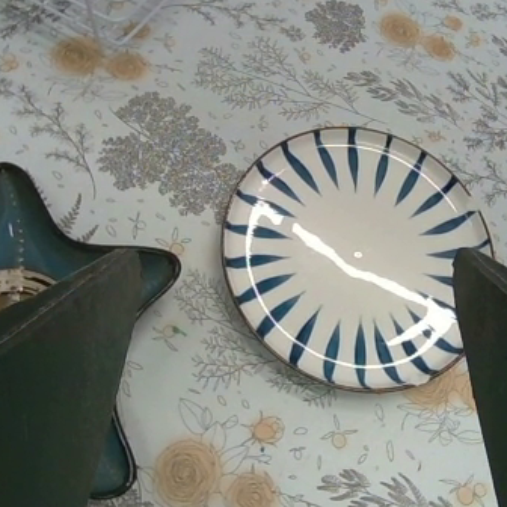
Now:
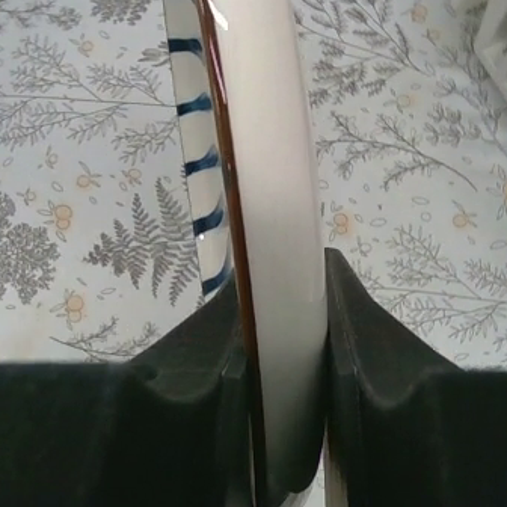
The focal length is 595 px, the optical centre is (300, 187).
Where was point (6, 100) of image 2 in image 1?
[236, 73]
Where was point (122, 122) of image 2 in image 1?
[324, 115]
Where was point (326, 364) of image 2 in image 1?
on the gripper
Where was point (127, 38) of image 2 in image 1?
[337, 60]
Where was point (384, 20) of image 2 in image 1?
out of view
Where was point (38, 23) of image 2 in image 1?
[271, 30]
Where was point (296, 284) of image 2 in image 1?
moved
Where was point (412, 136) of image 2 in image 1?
out of view
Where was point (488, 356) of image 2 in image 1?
out of view
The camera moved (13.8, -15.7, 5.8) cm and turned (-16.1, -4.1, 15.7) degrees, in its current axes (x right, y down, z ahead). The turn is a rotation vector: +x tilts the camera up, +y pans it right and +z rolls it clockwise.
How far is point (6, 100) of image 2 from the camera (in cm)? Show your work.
In image 1: (236, 73)
Lens distortion: small
With the camera's turn undone = (236, 73) rotated by (16.1, 4.1, -15.7) degrees = (219, -93)
Disparity in x = 219 - 6 = 213 px
Pixels from centre = 219 - 300 = -81 px
Depth = (focal length × move right - pixels from centre × move ahead) / disparity = (595 × 13.8 - (-81) × 5.8) / 213 = (8211 - (-469.8)) / 213 = 8680.8 / 213 = 40.8 cm
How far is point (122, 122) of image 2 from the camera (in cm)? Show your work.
In image 1: (324, 115)
Lens distortion: small
With the camera's turn undone = (324, 115) rotated by (16.1, 4.1, -15.7) degrees = (324, -75)
Disparity in x = 324 - 122 = 202 px
Pixels from centre = 324 - 300 = 24 px
Depth = (focal length × move right - pixels from centre × move ahead) / disparity = (595 × 13.8 - 24 × 5.8) / 202 = (8211 - 139.2) / 202 = 8071.8 / 202 = 40.0 cm
